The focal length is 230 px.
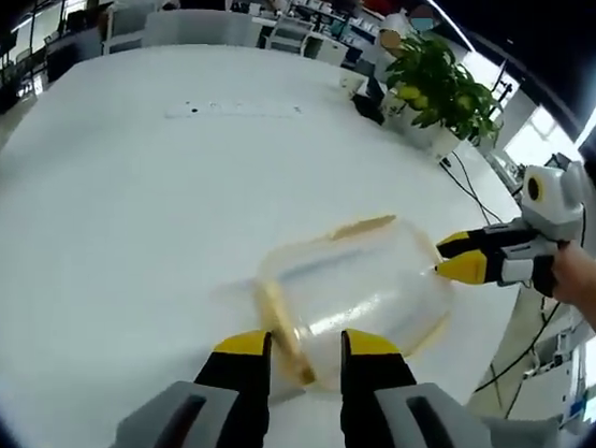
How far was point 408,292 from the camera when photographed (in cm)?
25.2

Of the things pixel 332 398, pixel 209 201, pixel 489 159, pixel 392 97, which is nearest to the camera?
pixel 332 398

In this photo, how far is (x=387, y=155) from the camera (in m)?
0.447

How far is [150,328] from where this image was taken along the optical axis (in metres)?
0.142

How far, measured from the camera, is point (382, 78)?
1.056 meters

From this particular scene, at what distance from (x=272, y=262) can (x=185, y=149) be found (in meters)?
0.190

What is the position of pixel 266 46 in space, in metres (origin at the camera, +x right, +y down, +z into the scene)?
(-0.409, -2.187, 2.155)

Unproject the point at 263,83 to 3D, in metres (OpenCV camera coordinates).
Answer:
(-0.086, -0.339, 0.469)

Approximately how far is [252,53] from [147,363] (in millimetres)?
893

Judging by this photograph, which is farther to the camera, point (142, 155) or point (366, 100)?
point (366, 100)

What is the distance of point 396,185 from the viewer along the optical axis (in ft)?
1.269

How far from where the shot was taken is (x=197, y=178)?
0.802 feet

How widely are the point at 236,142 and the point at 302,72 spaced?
510mm

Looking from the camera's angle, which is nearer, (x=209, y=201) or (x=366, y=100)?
(x=209, y=201)

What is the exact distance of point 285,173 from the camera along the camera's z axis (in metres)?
0.297

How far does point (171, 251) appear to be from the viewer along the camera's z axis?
0.187 m

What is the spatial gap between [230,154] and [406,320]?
1.005 feet

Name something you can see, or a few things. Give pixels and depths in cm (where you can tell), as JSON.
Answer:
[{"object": "clear plastic container", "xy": [359, 289]}, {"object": "white table", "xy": [128, 177], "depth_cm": 21.0}, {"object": "potted plant", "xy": [440, 85], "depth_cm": 40.1}]
